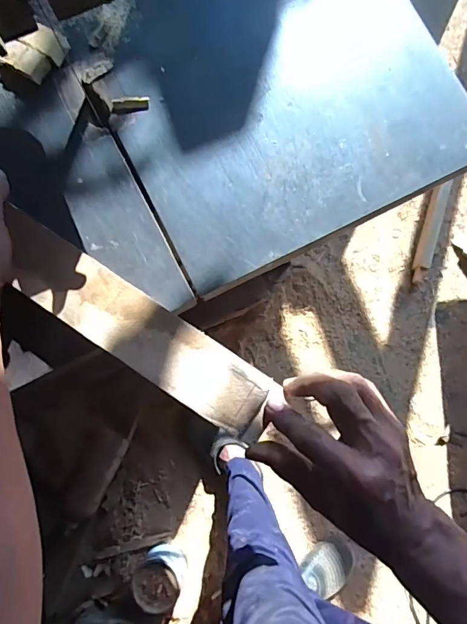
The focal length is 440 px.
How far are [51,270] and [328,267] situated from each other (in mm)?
1032

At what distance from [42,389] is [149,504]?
434 mm

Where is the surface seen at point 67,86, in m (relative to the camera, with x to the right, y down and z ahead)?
(-0.151, -0.204, 0.401)

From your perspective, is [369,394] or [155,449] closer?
[369,394]

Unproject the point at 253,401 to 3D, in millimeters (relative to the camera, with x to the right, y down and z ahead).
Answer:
(15, 67, 332)

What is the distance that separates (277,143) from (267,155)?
0.014 meters

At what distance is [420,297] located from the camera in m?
1.273

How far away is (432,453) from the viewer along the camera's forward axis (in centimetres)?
118.8

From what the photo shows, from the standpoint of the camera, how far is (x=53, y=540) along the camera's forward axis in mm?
1070

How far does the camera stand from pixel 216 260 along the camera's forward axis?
0.379 meters

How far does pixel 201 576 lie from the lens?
114.8cm

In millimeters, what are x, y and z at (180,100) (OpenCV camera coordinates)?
(-48, -190, 397)

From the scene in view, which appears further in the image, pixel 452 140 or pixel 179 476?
pixel 179 476

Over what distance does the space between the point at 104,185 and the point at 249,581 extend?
2.100 ft

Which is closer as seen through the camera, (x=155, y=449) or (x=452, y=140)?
(x=452, y=140)

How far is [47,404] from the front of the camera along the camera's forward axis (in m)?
1.017

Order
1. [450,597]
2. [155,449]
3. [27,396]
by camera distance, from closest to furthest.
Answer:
[450,597]
[27,396]
[155,449]

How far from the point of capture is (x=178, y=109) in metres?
0.396

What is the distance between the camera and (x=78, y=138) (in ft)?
1.295

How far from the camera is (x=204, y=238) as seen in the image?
0.381 metres

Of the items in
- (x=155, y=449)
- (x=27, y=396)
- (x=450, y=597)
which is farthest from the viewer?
(x=155, y=449)

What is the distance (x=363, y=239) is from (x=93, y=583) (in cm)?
118.0

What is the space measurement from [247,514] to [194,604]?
433 mm
